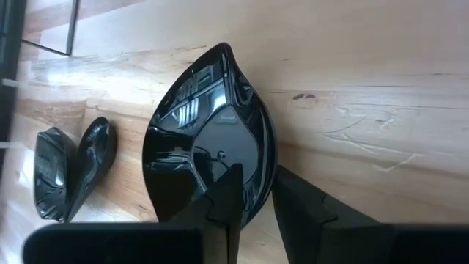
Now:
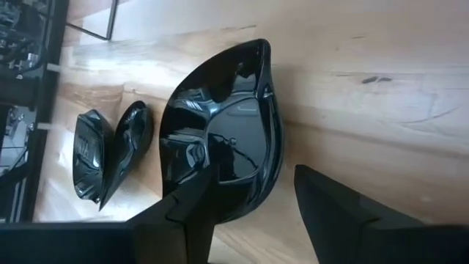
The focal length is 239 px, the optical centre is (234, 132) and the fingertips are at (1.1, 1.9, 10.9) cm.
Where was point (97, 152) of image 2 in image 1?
[59, 170]
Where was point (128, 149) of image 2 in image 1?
[92, 166]
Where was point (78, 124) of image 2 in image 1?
[38, 142]
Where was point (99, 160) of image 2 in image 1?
[62, 177]
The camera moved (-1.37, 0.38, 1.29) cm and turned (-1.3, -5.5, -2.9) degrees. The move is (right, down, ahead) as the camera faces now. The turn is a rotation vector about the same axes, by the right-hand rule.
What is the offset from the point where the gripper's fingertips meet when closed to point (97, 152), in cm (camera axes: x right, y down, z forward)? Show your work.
In image 1: (59, 170)
Lens distortion: small
With the camera's turn undone = (59, 170) rotated by (1.3, 5.5, 2.9) degrees = (91, 155)
Disparity in x = 91 − 97 = -6 px, too small to triangulate
Estimated depth ≈ 22.0 cm
Right of the camera ≈ -12.8 cm
Down from the camera ≈ 1.8 cm
From the fingertips = (right, down, depth) − fingertips = (-12.8, 1.8, 22.0) − (1.1, 1.9, 10.9) = (-13.9, -0.1, 11.1) cm
Between the fingers? no
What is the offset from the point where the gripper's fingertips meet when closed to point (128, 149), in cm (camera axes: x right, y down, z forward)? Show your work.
In image 1: (92, 166)
Lens distortion: small
With the camera's turn undone = (92, 166) rotated by (1.3, 5.5, 2.9) degrees = (120, 153)
Disparity in x = 120 − 128 = -8 px, too small to triangulate
Estimated depth ≈ 20.4 cm
Right of the camera = (x − centre x) × depth ÷ focal length = (128 − 234) × 20.4 ÷ 239 = -9.0 cm
Down from the camera = (y − centre y) × depth ÷ focal length = (149 − 132) × 20.4 ÷ 239 = 1.5 cm
From the fingertips = (right, down, depth) − fingertips = (-9.0, 1.5, 20.4) − (1.1, 1.9, 10.9) = (-10.1, -0.4, 9.5) cm
Between the fingers? no
